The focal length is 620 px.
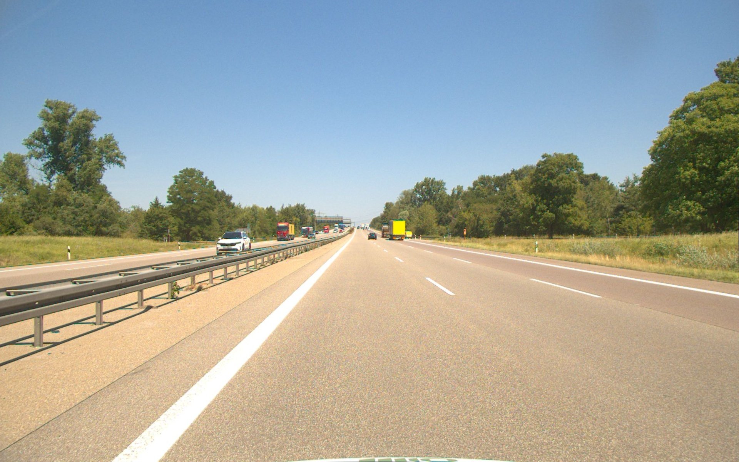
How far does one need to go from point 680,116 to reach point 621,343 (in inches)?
2028

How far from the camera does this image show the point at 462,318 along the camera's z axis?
11.1 meters

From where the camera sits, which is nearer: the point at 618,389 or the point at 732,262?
the point at 618,389

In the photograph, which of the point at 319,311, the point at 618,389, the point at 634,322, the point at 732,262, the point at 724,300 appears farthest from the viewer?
the point at 732,262

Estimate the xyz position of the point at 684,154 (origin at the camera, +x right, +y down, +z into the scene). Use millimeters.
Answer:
(26154, -5827, 52581)

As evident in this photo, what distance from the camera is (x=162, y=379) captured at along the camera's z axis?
643 centimetres

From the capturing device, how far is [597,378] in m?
6.62

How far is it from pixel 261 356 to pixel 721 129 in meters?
50.9

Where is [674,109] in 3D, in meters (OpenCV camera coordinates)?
(26.61, -9.96, 55.43)

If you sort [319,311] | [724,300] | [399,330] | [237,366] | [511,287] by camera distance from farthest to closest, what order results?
[511,287], [724,300], [319,311], [399,330], [237,366]

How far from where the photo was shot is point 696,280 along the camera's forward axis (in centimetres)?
2164

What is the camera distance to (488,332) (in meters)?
9.64

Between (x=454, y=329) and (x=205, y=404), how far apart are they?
5189 mm

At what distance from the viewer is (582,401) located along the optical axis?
5.69m

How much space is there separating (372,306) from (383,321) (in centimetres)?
227

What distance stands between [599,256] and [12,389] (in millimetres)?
36861

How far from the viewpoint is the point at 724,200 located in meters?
52.3

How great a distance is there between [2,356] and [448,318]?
270 inches

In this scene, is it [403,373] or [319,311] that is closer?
[403,373]

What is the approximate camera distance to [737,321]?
37.2ft

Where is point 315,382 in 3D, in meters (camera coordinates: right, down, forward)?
(-0.61, 1.52, 6.39)

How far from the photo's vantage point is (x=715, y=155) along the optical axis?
49608 millimetres

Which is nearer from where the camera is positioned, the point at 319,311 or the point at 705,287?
the point at 319,311
